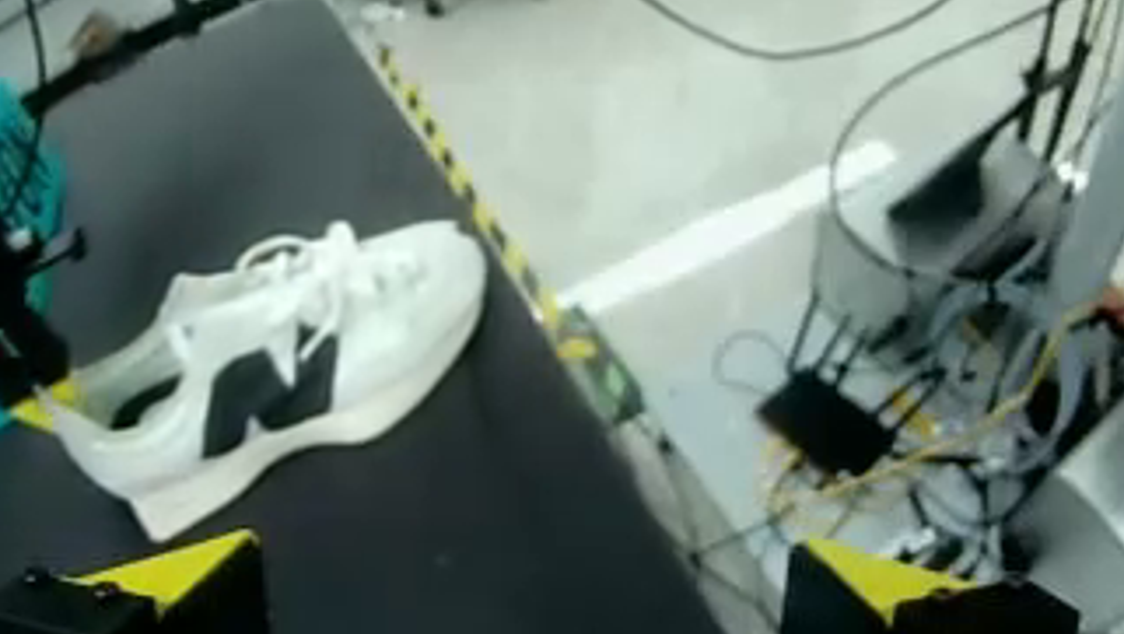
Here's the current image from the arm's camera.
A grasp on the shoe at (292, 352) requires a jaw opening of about 11.3 centimeters.
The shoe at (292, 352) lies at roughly 41.1 centimeters from the camera.
